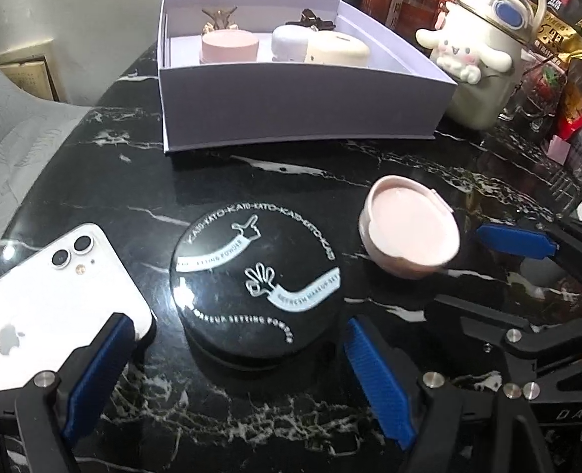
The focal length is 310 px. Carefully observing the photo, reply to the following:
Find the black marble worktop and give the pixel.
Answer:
(251,449)

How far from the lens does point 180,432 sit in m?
0.100

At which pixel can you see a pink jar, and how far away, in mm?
[229,47], 210 mm

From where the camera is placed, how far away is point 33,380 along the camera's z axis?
0.054m

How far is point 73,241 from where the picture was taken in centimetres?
12.5

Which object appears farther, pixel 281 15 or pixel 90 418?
pixel 281 15

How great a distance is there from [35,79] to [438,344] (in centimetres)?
98.9

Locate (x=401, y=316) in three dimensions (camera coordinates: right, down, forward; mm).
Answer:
(58, 41, 148)

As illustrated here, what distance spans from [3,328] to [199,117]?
6.34 inches

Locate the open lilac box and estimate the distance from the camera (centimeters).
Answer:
(291, 104), 17.9 centimeters

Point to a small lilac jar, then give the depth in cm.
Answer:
(291, 42), 24.0 cm

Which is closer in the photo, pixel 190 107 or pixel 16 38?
pixel 190 107

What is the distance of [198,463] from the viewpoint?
9.4cm

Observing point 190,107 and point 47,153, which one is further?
point 47,153

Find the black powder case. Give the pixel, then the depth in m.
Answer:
(257, 279), 0.110 m

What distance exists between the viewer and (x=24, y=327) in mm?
97

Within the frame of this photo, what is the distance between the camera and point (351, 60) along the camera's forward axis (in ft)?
0.687

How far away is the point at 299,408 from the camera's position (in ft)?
0.378

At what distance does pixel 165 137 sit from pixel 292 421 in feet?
0.579

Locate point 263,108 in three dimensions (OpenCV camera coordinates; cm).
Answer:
(-1.5, -7.8, 17.6)

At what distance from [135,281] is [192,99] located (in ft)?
0.343

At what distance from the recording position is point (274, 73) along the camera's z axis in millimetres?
158

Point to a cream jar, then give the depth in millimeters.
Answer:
[338,51], 205 millimeters
